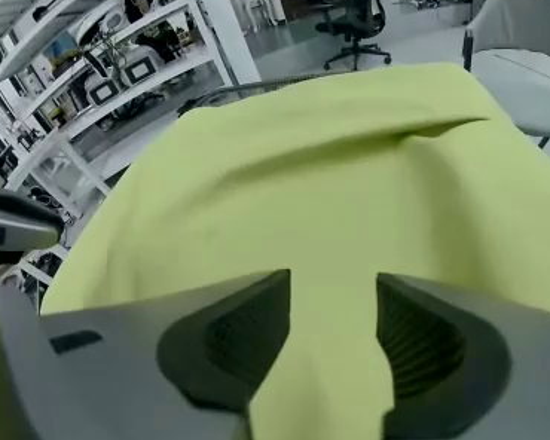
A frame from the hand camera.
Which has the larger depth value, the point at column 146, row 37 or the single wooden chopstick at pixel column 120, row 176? I don't see any single wooden chopstick in this image.
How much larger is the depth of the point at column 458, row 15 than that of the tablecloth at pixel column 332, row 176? 126.6 cm
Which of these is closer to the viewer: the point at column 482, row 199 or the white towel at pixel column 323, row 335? This photo doesn't show any white towel.
